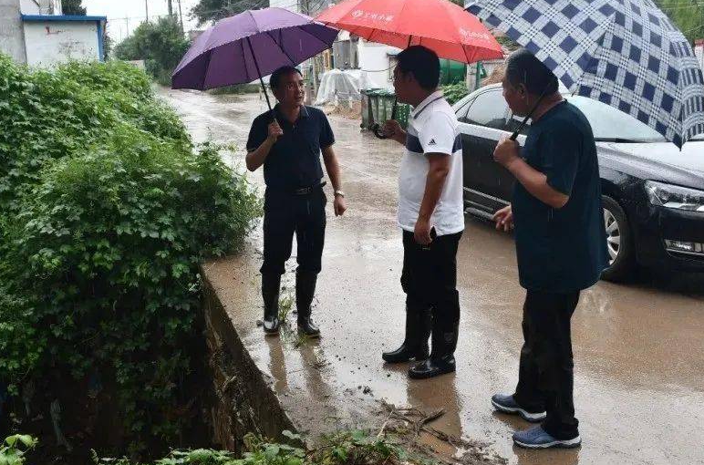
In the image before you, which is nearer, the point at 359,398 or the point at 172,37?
the point at 359,398

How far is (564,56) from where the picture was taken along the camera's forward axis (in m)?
3.13

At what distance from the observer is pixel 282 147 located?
181 inches

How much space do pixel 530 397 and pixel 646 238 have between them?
8.88ft

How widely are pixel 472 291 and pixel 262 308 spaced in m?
1.83

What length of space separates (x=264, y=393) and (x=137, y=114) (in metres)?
6.85

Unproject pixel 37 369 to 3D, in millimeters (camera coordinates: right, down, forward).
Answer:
(-2542, 1111, 6217)

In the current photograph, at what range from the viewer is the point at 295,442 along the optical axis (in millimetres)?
3689

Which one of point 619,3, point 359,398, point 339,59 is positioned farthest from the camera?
point 339,59

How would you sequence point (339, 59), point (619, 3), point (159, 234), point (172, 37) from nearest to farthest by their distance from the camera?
point (619, 3) < point (159, 234) < point (339, 59) < point (172, 37)

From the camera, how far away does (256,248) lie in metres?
6.61

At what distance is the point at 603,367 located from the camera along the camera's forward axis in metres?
4.66

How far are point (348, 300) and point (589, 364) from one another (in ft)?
6.18

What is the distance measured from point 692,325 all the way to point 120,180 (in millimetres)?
4489

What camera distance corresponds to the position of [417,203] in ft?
13.6

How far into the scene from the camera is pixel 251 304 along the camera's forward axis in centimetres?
535

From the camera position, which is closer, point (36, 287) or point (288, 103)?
point (288, 103)

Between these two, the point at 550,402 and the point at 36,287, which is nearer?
the point at 550,402

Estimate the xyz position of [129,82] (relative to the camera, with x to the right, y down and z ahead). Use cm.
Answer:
(-365, -247, 1268)

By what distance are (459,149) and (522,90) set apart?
2.56ft

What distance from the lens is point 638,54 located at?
10.4 ft

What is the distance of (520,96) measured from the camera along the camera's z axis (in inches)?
135

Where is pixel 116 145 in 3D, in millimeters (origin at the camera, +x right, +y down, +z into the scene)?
(-2071, -765, 6771)
